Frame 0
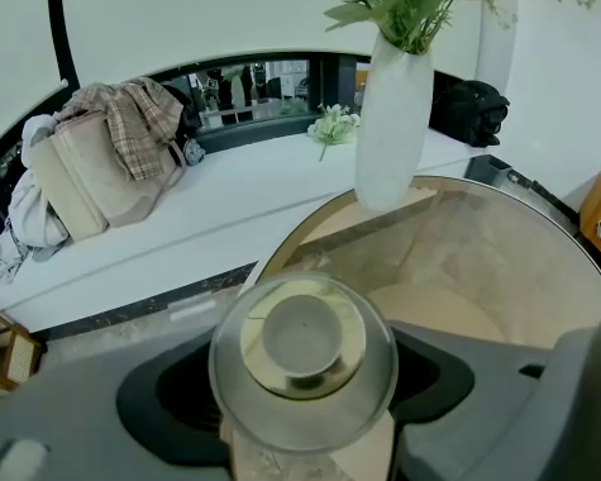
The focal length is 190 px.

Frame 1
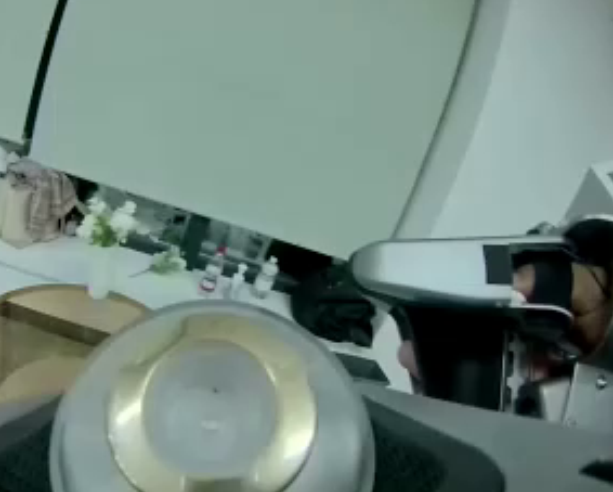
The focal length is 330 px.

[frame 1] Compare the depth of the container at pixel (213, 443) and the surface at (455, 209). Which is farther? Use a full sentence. In terms of distance to the camera, between the container at pixel (213, 443) and the surface at (455, 209) the larger belongs to the surface at (455, 209).
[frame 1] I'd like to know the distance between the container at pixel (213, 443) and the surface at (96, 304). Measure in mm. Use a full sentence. Taking depth into account, the container at pixel (213, 443) and the surface at (96, 304) are 1047 mm apart.
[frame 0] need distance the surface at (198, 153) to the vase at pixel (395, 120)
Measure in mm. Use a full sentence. distance from the surface at (198, 153) to the vase at pixel (395, 120) is roughly 593 mm
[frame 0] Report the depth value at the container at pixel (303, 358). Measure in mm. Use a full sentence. The z-distance from the camera to the container at pixel (303, 358) is 67 mm.
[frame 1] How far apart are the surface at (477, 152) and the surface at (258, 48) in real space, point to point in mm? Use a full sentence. The vector from the surface at (477, 152) to the surface at (258, 48) has a length of 1031 mm.
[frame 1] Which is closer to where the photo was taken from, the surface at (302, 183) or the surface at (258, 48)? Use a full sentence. Between the surface at (302, 183) and the surface at (258, 48), the lens is nearest to the surface at (258, 48).
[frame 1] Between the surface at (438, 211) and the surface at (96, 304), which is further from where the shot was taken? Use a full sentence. Of the surface at (96, 304) and the surface at (438, 211), the one farther from the camera is the surface at (438, 211).
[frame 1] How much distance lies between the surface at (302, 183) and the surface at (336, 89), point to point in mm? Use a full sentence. The surface at (302, 183) and the surface at (336, 89) are 432 mm apart.
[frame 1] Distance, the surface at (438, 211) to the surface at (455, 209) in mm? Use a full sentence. The direct distance between the surface at (438, 211) and the surface at (455, 209) works out to 78 mm.
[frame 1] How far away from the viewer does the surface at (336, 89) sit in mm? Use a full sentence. Along the camera's viewing axis, the surface at (336, 89) is 1357 mm out.
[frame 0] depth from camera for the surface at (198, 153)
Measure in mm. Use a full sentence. Measured from the camera, the surface at (198, 153) is 537 mm away.
